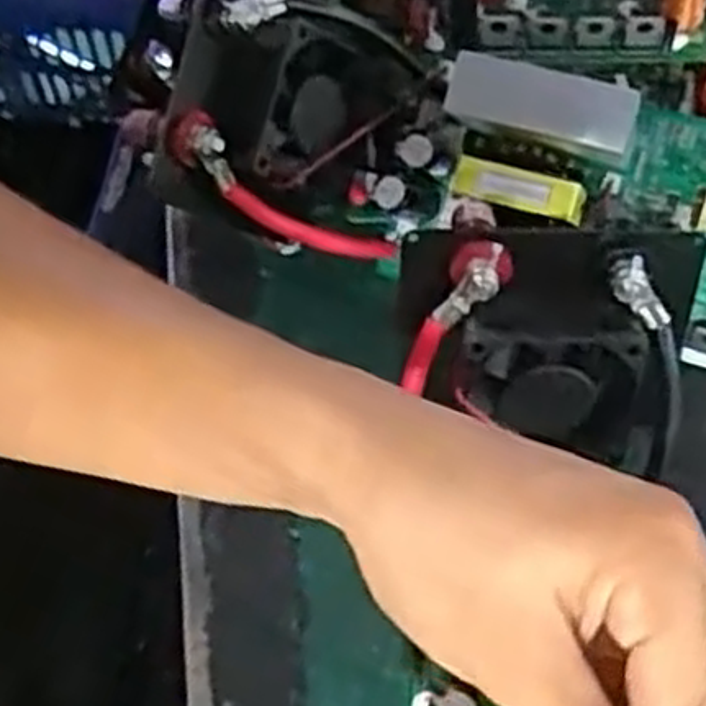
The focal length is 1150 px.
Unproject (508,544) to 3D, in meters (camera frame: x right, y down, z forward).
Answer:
(0.036, 0.045, 0.269)

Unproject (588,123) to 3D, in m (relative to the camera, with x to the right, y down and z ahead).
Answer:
(0.087, -0.084, 0.420)

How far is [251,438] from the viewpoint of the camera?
12.12 inches

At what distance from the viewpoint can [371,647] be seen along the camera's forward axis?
407 mm

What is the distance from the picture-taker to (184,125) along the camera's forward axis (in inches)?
16.61

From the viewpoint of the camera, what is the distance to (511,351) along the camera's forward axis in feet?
1.239

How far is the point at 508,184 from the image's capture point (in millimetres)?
431

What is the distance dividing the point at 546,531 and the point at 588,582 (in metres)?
0.015

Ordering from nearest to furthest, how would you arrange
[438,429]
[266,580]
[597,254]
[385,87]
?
[438,429] → [597,254] → [266,580] → [385,87]

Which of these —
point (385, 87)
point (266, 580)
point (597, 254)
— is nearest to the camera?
point (597, 254)

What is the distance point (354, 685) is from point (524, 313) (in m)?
0.142

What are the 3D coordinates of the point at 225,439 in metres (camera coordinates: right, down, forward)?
(-0.035, 0.024, 0.317)

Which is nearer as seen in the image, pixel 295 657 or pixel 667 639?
pixel 667 639

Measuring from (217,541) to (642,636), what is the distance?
206mm

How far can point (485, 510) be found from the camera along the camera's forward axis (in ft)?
0.892

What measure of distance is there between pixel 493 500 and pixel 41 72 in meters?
1.052

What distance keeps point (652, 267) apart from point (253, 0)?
173 mm

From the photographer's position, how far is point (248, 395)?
1.009ft

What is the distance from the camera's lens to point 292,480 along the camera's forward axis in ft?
1.006

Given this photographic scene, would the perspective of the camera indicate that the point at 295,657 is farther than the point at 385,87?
No

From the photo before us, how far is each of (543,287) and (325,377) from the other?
0.102m

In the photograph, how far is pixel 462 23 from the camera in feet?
1.620

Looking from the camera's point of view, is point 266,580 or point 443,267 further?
point 266,580
